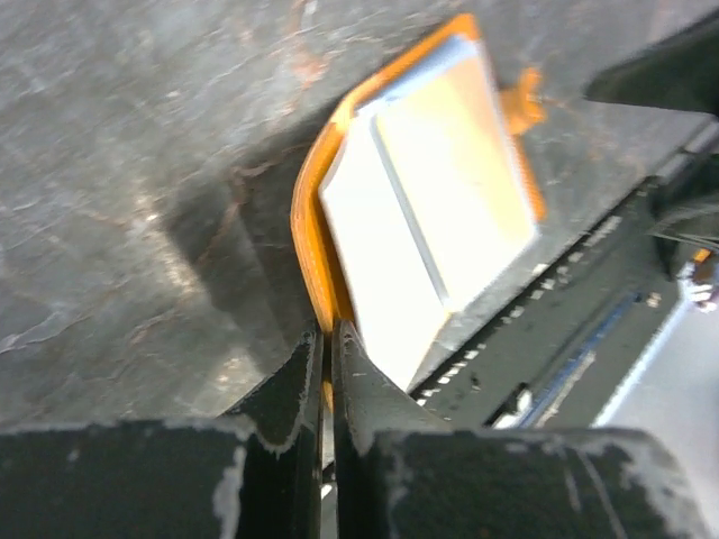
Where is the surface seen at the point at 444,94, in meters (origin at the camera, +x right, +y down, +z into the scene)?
(0.033, -0.068, 0.190)

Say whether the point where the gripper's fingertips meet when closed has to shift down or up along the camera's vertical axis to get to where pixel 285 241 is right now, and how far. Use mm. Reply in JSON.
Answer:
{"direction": "up", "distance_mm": 28}

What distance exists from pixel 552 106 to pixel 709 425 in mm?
419

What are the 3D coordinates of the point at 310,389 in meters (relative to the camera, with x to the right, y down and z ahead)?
(-0.009, 0.023, 0.093)

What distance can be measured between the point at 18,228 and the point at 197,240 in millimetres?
46

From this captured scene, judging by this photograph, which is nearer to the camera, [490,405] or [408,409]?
[408,409]

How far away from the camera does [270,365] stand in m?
0.164

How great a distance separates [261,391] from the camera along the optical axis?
91mm

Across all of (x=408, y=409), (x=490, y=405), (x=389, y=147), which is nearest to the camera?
(x=408, y=409)

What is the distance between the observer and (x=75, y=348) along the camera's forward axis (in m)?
0.124

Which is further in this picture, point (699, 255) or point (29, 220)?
point (699, 255)

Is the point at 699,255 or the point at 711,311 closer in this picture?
the point at 699,255

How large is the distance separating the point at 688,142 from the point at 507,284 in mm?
267

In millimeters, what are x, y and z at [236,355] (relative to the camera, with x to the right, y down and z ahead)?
(-40, 28, 155)

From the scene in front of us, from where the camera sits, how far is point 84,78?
120mm

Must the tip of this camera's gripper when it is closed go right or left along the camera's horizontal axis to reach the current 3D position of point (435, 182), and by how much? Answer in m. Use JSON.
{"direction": "right", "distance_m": 0.039}

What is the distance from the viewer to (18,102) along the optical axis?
0.366 ft

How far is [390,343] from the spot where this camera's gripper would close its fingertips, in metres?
0.037

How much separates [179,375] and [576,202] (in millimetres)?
246

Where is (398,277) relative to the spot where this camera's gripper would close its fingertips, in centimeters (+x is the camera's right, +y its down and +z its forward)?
(2.4, -1.6, 3.2)

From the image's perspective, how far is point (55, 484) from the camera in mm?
30

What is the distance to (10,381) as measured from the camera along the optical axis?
11.5cm

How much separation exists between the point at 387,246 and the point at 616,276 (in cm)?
22.8

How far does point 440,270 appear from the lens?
0.199m

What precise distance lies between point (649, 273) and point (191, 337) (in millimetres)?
348

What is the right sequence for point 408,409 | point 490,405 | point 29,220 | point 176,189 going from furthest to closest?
point 490,405, point 176,189, point 29,220, point 408,409

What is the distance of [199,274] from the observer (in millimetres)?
144
